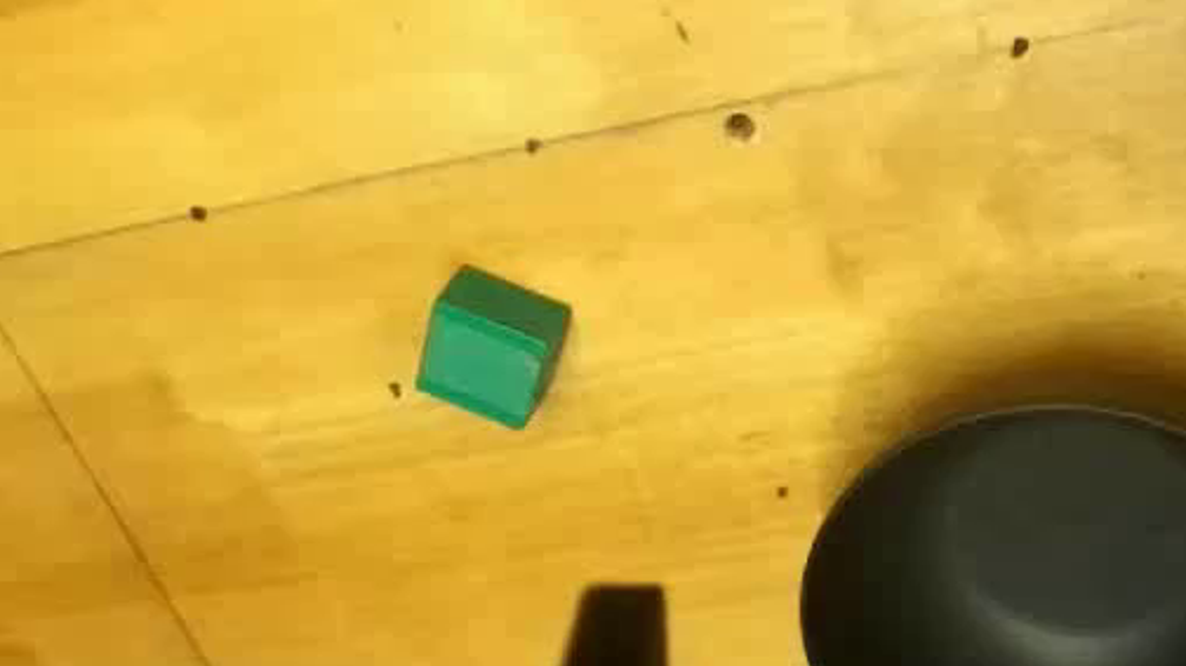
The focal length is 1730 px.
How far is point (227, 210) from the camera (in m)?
0.595
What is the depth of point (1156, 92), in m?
0.509
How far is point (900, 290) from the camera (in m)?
0.561
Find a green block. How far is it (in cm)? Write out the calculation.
Position in the image: (497, 323)
Endpoints: (429, 322), (551, 371)
Size in pixels = √((551 - 429)² + (371 - 322)²) = 131 px
Actual size ≈ 4.5 cm
Distance = focal length × actual size / size in pixels = 1730 × 4.5 / 131 = 59.4 cm
